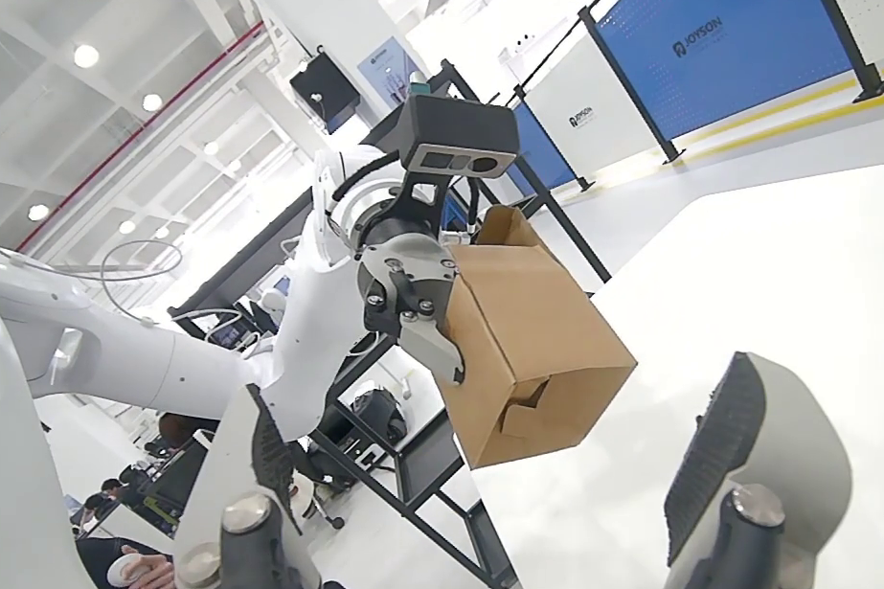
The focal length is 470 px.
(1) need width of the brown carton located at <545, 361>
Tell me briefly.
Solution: 10.7 cm wide.
